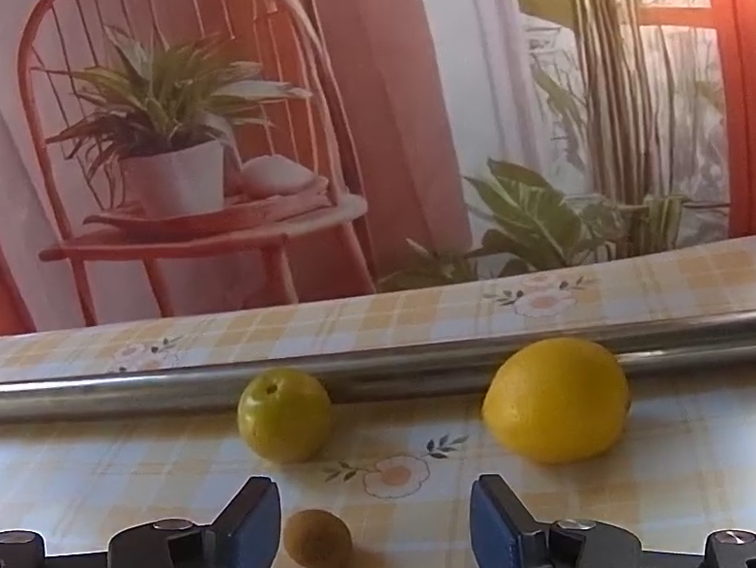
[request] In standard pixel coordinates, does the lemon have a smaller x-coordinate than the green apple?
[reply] no
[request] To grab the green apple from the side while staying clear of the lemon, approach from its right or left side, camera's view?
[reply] left
